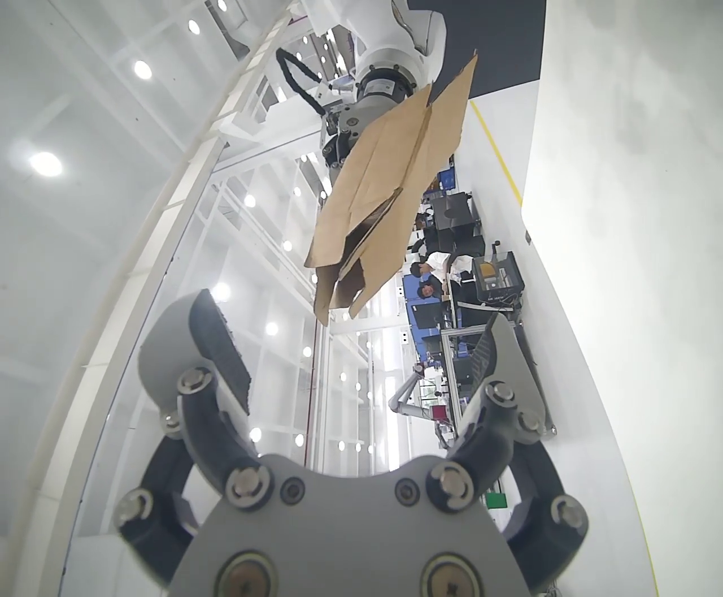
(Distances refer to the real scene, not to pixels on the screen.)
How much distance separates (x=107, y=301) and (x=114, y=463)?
8.031 ft

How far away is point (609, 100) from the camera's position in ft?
0.964

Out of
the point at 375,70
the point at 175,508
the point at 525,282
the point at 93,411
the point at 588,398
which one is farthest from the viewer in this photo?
the point at 93,411

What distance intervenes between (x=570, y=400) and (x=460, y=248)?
2719 millimetres

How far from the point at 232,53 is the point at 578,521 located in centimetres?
900.0

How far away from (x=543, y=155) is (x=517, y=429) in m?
0.621

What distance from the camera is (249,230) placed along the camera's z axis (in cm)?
622.7

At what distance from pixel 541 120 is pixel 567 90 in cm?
10.6

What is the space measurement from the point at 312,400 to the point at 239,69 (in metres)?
8.135

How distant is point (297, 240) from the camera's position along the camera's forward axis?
24.621 ft

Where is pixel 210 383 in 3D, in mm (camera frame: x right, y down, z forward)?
(-40, 23, 75)

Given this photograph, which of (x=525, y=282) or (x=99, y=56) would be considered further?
(x=99, y=56)

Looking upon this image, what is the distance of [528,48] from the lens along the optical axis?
756 millimetres

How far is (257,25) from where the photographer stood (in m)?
5.946

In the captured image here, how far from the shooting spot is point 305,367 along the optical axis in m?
6.668

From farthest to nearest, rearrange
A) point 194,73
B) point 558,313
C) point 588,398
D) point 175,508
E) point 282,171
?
point 282,171, point 194,73, point 558,313, point 588,398, point 175,508

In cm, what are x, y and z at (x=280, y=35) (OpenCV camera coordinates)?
(-171.0, -631.0, 601.1)

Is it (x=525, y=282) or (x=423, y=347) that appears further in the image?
(x=423, y=347)

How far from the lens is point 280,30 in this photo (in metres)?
5.995

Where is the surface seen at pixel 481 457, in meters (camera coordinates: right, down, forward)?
(0.034, 0.041, 0.069)

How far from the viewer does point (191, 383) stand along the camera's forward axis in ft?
0.246

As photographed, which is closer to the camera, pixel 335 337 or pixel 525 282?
pixel 525 282

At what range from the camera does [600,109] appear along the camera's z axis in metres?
0.315
